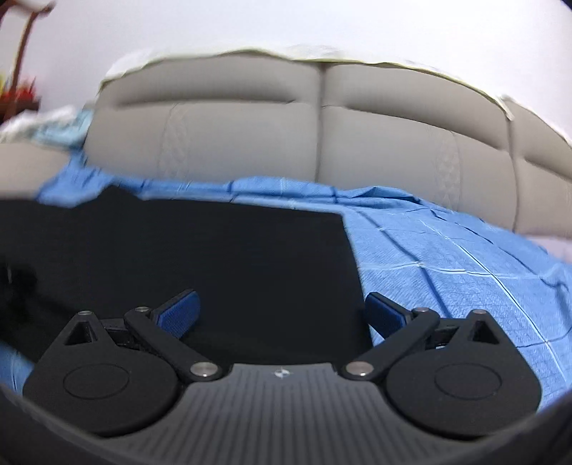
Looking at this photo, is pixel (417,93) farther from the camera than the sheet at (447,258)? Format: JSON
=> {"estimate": true}
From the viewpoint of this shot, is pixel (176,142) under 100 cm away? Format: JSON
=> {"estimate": true}
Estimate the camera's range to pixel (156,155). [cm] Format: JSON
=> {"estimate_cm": 57.9}
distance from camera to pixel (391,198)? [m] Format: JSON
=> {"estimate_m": 0.541}
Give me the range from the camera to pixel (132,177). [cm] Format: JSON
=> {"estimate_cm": 57.9}
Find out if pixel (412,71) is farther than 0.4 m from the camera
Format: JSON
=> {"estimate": true}
